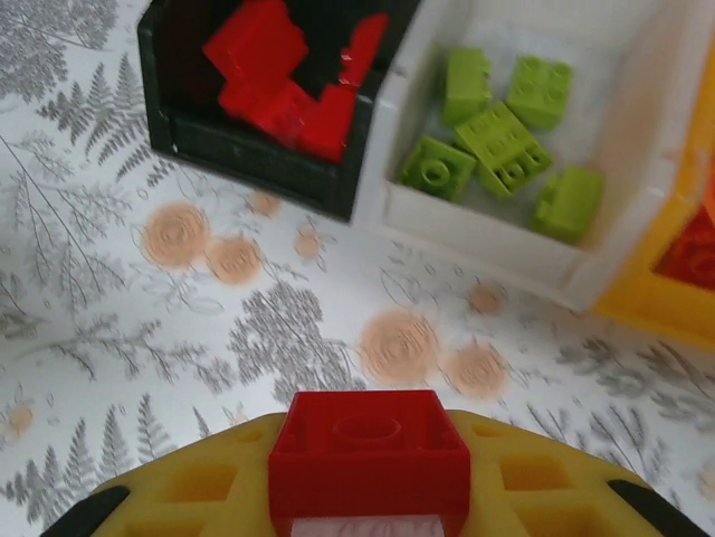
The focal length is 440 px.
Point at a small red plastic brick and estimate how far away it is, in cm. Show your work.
Location: (355, 453)
Edges: (269, 458), (469, 456)
Span in pixels = sqrt((469 - 269)^2 + (458 - 456)^2) = 200 px
True span ≈ 3.1 cm
Depth = focal length * true span / span in pixels = 440 * 3.1 / 200 = 6.8 cm
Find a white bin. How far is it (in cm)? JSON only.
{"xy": [637, 53], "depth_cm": 24.3}
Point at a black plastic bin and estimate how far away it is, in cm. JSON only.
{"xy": [190, 128], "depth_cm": 22.6}
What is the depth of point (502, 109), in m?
0.238
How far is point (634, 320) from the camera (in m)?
0.197
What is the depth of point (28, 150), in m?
0.281
